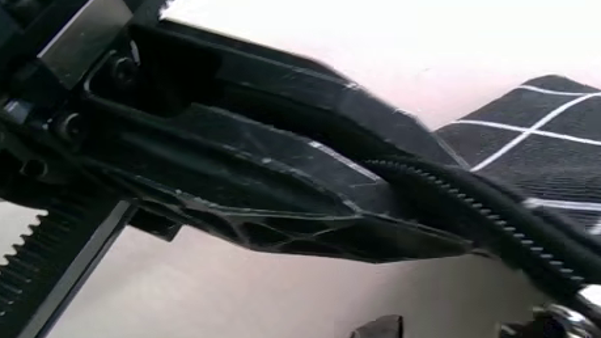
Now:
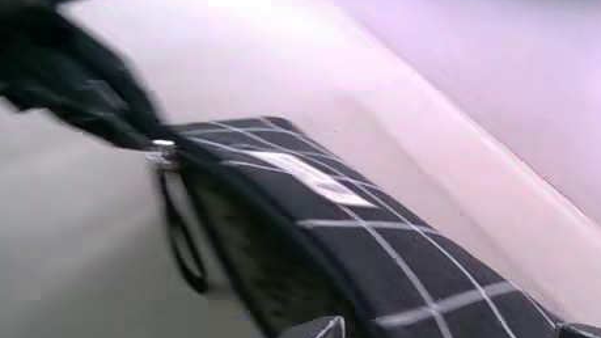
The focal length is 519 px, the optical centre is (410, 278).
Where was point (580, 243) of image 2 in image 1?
out of view
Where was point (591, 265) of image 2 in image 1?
out of view
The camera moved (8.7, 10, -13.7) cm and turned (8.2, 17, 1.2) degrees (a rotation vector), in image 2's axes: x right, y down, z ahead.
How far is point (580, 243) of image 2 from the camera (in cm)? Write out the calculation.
Same point in image 1: out of view, so can't triangulate
Depth ≈ 28.0 cm
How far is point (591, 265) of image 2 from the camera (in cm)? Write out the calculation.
Same point in image 1: out of view, so can't triangulate
Depth ≈ 27.0 cm
